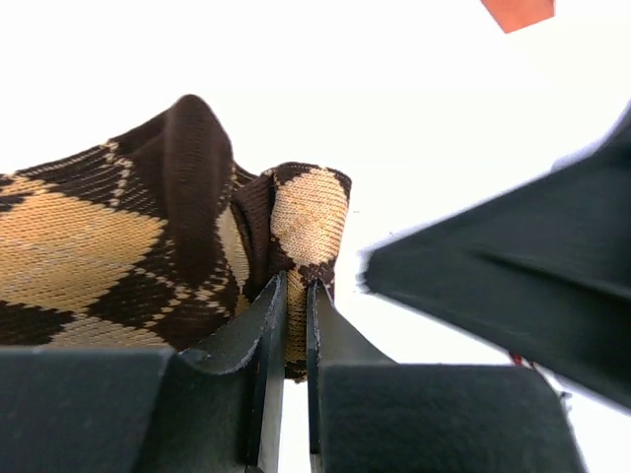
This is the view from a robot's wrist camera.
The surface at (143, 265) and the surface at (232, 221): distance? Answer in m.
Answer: 0.036 m
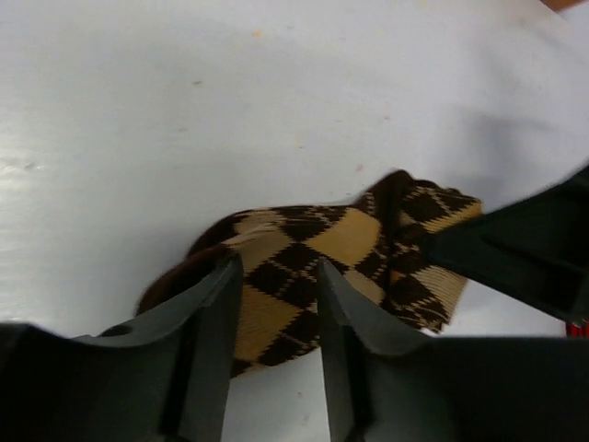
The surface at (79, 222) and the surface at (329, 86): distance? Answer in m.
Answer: 0.147 m
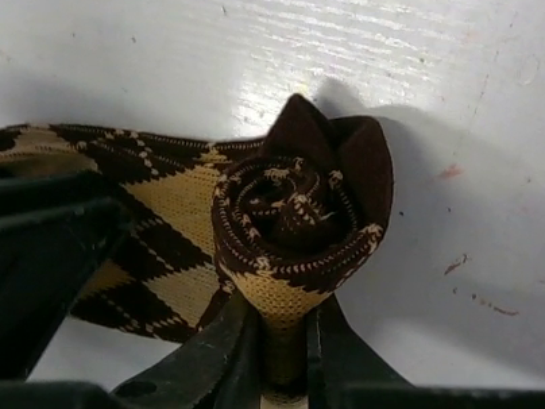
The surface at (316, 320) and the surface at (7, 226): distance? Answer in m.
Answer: 0.098 m
